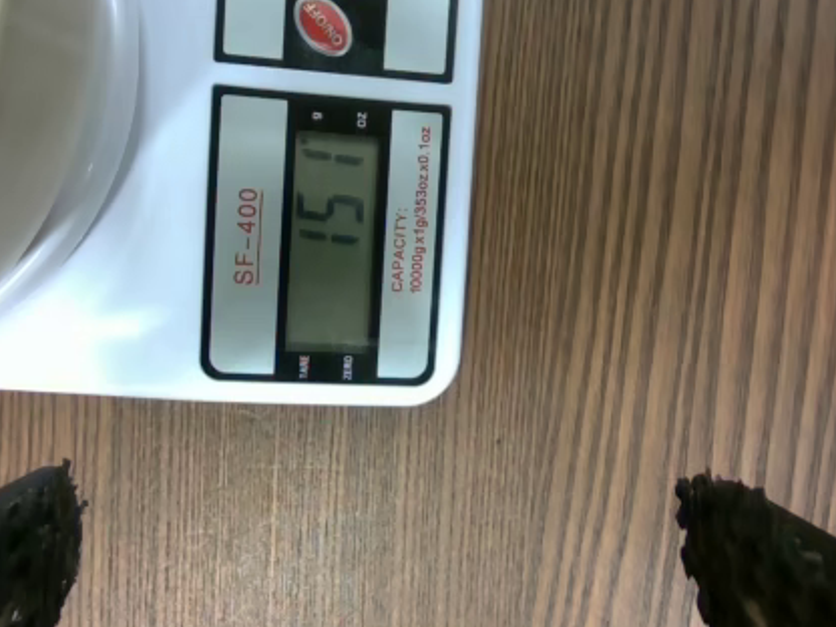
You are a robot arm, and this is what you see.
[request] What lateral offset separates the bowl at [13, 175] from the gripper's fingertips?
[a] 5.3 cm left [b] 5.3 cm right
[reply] a
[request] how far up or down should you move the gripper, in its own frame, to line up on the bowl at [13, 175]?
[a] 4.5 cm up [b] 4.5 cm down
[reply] a
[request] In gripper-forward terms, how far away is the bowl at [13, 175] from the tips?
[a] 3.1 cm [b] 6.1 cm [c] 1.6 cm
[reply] c
